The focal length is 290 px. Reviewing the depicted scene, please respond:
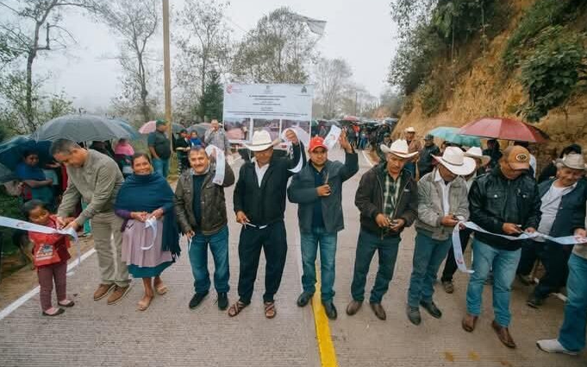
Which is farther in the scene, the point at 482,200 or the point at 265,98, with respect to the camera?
the point at 265,98

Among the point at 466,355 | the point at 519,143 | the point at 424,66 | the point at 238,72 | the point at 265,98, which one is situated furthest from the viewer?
the point at 238,72

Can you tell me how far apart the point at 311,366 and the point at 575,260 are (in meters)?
2.60

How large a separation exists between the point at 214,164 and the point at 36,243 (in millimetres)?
1909

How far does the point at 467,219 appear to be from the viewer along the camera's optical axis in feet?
9.82

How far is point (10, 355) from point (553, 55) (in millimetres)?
8115

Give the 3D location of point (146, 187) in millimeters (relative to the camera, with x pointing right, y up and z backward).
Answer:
(-1553, -44, -3020)

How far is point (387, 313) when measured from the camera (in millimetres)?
3242

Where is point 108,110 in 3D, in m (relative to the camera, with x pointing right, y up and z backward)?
(-15.68, 6.14, -24.23)

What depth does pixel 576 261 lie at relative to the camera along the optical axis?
2628mm

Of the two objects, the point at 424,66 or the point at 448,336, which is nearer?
the point at 448,336

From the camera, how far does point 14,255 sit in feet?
14.6

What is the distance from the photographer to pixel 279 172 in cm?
294

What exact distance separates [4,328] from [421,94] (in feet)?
54.5

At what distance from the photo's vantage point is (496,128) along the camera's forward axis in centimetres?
479

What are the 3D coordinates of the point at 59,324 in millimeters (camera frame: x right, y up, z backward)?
(-2369, -1424, -2915)

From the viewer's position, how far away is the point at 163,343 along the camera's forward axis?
8.83 feet

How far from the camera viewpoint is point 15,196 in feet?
16.2

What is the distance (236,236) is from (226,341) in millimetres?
2619

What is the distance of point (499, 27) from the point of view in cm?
1038

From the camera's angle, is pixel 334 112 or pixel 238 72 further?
pixel 334 112

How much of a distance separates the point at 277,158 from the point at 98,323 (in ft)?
8.15

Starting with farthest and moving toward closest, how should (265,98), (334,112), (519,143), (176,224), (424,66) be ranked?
1. (334,112)
2. (424,66)
3. (519,143)
4. (265,98)
5. (176,224)
